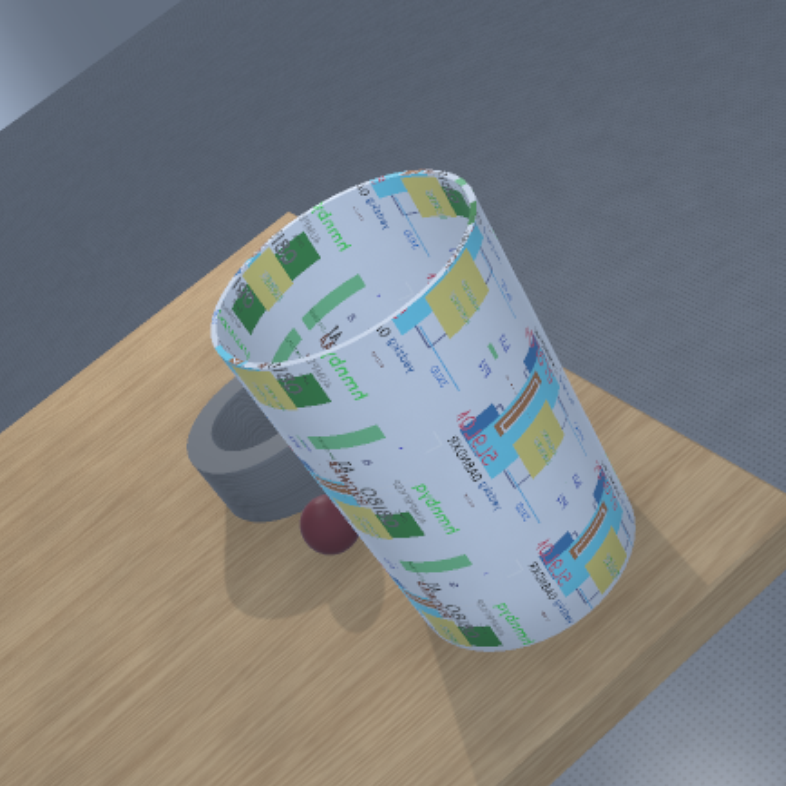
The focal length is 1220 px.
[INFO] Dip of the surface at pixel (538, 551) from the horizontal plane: 89 deg
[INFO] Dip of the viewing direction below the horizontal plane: 33 deg
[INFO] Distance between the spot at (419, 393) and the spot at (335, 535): 22.1 cm
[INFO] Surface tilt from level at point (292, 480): 90 deg
